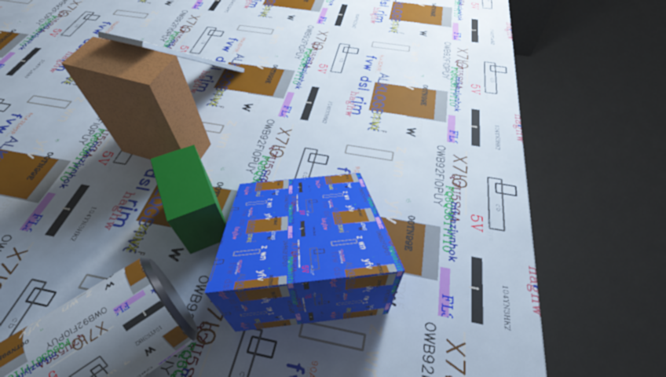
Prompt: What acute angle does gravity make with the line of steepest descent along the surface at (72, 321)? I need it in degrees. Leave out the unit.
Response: 83

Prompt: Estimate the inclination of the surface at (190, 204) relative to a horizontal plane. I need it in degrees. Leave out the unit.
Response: 0

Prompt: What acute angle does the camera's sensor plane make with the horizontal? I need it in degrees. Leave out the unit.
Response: 35

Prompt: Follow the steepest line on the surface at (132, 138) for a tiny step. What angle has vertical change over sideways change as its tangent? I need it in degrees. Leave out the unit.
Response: 90

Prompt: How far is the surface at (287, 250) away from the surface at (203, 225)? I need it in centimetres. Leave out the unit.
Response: 9.4

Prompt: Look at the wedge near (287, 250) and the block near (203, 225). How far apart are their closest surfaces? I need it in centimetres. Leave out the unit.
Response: 0.6

